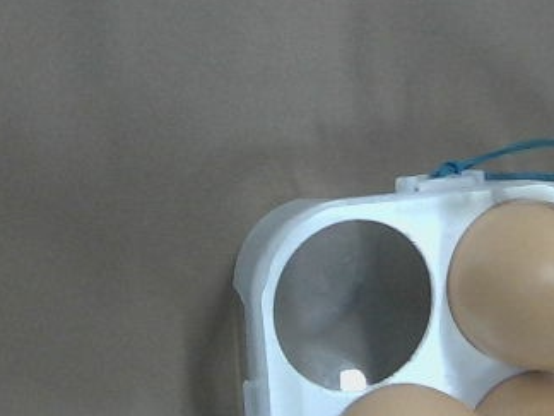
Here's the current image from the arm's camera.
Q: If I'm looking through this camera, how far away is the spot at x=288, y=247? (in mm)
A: It's 192 mm away.
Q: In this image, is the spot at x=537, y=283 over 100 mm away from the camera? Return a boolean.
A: true
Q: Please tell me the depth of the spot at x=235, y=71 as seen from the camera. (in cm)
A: I'd say 21.8 cm.
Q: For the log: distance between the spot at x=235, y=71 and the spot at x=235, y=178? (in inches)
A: Estimated: 1.2 in.
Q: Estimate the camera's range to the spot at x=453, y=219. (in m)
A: The camera is 0.203 m from the spot at x=453, y=219.
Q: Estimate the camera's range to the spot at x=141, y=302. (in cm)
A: About 21.7 cm from the camera.
